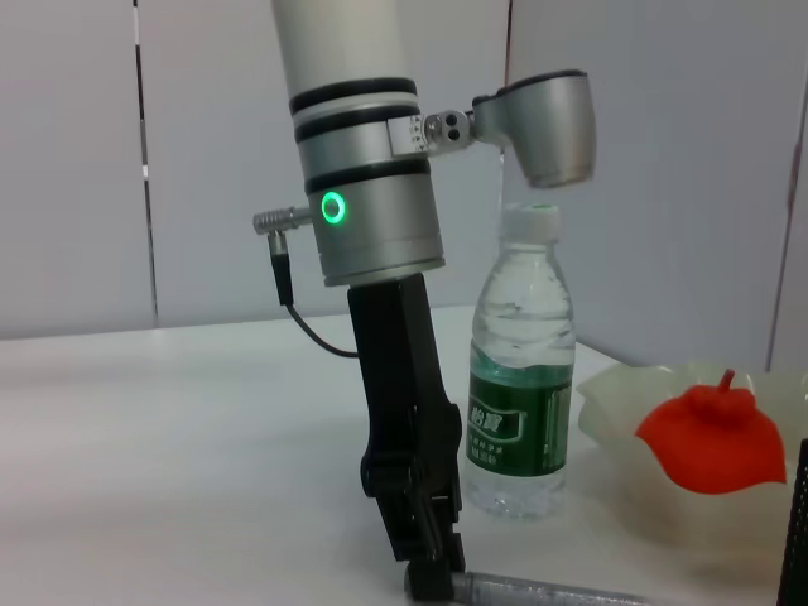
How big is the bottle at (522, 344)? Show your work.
True size ≈ 17.7 cm
Endpoints: (510, 517), (533, 206)
Apparent size = √((533 − 510)² + (517 − 206)²) = 312 px
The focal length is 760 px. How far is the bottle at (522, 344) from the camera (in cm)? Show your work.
Distance = focal length × true size ÷ apparent size = 760 × 17.7 ÷ 312 = 43.1 cm
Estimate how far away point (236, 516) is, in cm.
43.3
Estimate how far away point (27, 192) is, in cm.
73.8
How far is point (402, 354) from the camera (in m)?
0.325
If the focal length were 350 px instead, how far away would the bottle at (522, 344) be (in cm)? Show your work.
Distance = focal length × true size ÷ apparent size = 350 × 17.7 ÷ 312 = 19.9 cm
